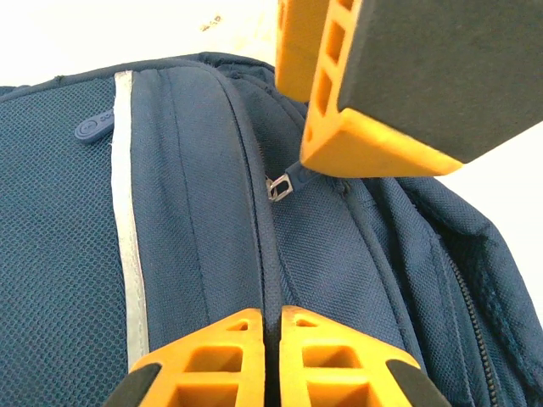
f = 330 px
in the picture how much farther away the surface at (x=508, y=217) is than the surface at (x=318, y=92)
Measure in millimetres. No need to be exact. Leave out the unit. Answer: 110
Give me the depth of the surface at (x=299, y=23). Measure in millimetres. No need to be exact. Leave out the unit. Answer: 119
Is the surface at (x=333, y=153) nearer the camera than the surface at (x=472, y=256), or is it the reverse? Answer: surface at (x=333, y=153)
What depth does the camera see the surface at (x=308, y=155) at? Measure in millimetres. No need to be exact. Leave out the unit. Answer: 90
What distance separates the surface at (x=46, y=127) from the camera? Measure in millimetres. No need to be exact. Leave out the unit. Answer: 159
